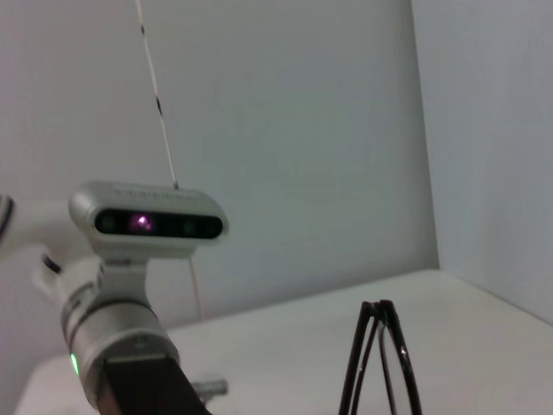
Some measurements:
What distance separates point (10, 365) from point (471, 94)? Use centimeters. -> 69.2 cm
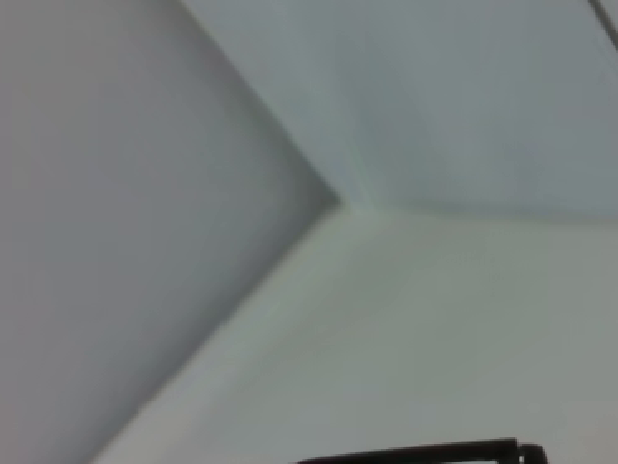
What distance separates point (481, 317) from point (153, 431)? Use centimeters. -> 29.8 cm
